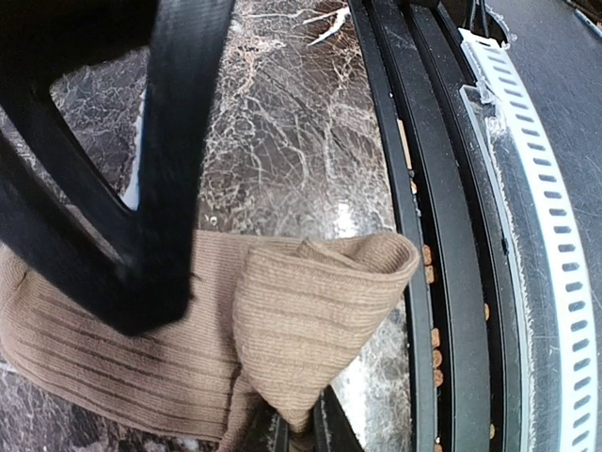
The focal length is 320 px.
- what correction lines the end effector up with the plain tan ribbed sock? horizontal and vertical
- Move 0.3 cm to the left and 3.6 cm up to align with the plain tan ribbed sock.
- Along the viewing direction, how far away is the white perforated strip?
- It's roughly 18.1 cm from the lens.
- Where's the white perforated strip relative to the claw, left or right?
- My answer: right.
